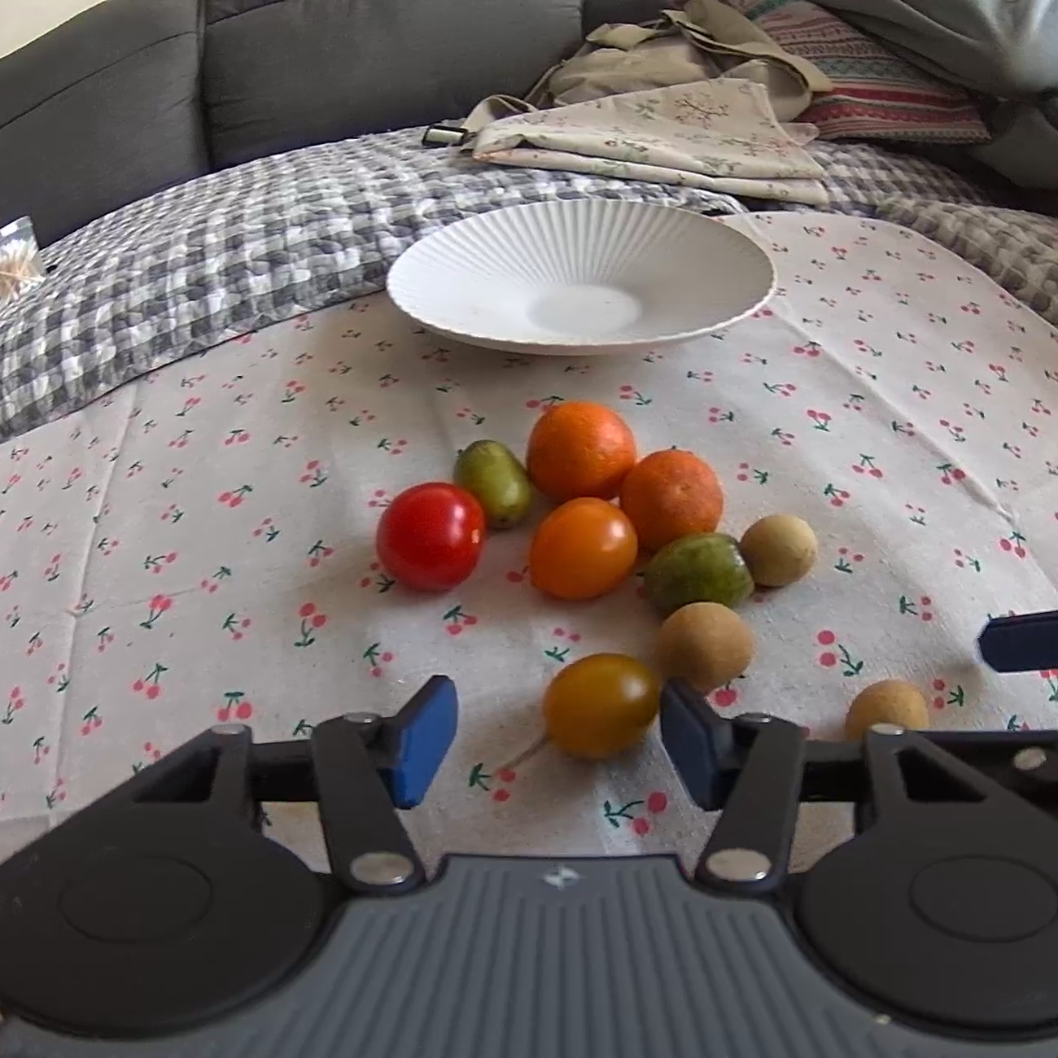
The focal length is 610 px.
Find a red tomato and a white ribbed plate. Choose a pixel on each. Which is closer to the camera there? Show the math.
Red tomato: at (434, 526), depth ≈ 19.9 cm
White ribbed plate: at (583, 277), depth ≈ 36.2 cm
Depths: 19.9 < 36.2
Closer to the camera: red tomato
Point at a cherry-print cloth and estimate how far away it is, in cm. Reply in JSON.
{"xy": [149, 570], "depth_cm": 22.8}
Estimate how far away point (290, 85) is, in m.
0.598
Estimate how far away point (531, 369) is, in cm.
30.7
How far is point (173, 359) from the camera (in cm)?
33.5
